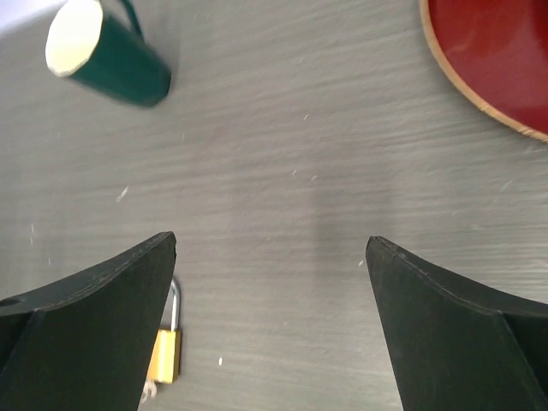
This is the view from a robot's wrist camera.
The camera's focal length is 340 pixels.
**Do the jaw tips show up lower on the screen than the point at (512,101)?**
yes

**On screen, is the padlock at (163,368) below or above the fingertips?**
below

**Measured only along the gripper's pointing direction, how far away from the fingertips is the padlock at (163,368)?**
0.8 centimetres

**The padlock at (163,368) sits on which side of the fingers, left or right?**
left

